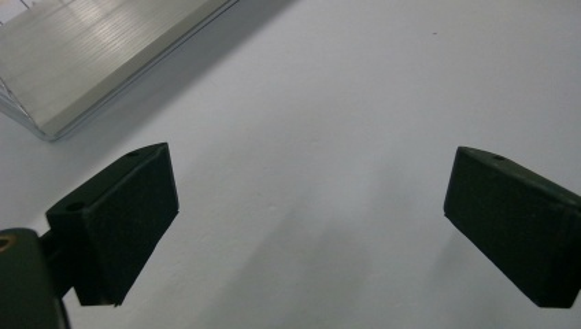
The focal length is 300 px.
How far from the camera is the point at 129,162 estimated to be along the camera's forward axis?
0.272 ft

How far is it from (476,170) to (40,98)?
25.0 centimetres

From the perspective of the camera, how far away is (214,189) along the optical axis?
15.7 centimetres

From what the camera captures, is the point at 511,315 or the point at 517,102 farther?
the point at 517,102

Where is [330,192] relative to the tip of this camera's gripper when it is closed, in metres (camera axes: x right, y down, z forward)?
(0.010, 0.012, 0.035)

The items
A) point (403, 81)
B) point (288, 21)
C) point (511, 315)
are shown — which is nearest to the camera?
point (511, 315)

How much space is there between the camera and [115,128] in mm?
191

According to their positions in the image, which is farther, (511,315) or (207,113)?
(207,113)

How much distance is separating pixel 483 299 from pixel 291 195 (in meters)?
0.090

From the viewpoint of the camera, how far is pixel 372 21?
202mm

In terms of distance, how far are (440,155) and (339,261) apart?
73 millimetres

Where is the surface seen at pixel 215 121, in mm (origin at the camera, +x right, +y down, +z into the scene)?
(-45, -26, 180)

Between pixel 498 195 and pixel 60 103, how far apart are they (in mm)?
235

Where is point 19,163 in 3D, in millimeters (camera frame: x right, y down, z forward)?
(-173, -1, 189)

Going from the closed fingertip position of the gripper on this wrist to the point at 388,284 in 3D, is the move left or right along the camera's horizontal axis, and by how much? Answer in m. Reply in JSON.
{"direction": "right", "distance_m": 0.030}

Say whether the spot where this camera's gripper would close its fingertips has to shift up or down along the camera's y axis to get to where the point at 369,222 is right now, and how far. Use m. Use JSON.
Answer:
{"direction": "down", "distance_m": 0.025}

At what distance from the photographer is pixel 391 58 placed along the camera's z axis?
0.602 feet

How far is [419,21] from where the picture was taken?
0.195m

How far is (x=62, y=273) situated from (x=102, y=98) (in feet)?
0.559

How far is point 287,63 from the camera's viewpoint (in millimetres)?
195

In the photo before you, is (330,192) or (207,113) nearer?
(330,192)

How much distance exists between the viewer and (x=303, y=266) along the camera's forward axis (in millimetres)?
131

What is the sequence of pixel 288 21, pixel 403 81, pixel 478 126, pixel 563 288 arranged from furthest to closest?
pixel 288 21
pixel 403 81
pixel 478 126
pixel 563 288

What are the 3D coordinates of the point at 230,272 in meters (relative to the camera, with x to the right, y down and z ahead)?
(-0.027, 0.049, 0.134)

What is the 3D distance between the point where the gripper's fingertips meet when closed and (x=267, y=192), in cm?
4.7

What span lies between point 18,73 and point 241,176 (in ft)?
0.635

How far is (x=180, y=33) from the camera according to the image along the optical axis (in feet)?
0.702
